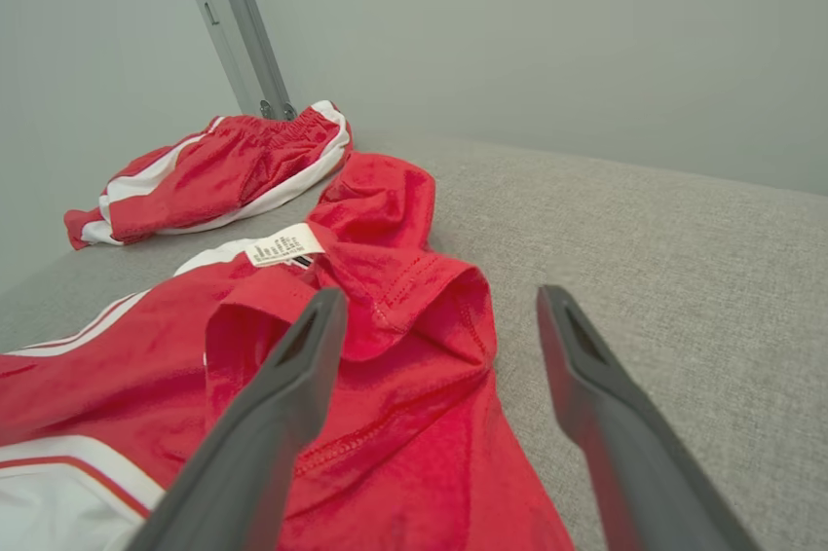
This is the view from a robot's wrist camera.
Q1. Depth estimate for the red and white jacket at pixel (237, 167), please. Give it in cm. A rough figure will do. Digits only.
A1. 38

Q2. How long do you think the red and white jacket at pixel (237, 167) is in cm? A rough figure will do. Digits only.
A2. 27

